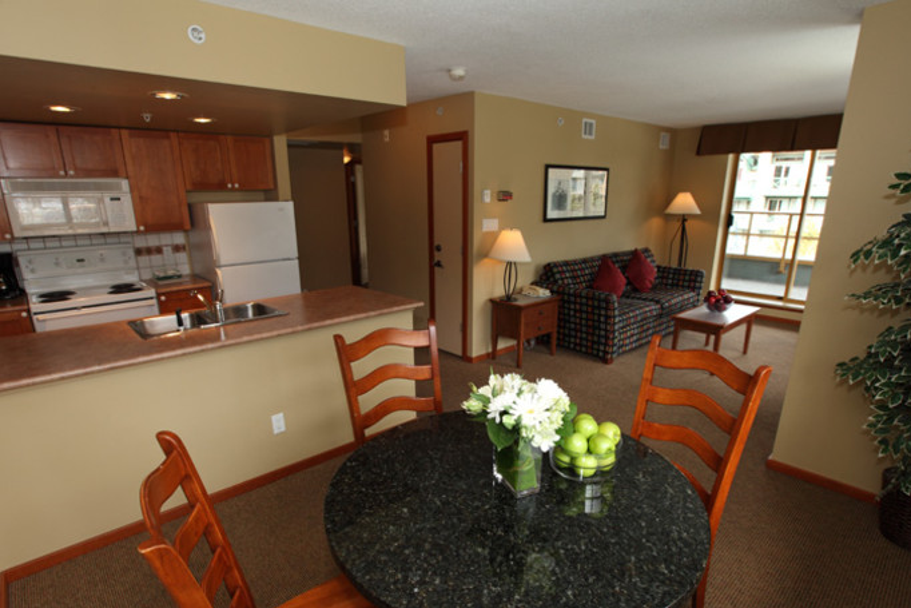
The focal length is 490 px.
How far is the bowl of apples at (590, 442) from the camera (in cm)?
147.2
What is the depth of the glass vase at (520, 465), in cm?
136.5
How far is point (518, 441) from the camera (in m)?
1.285
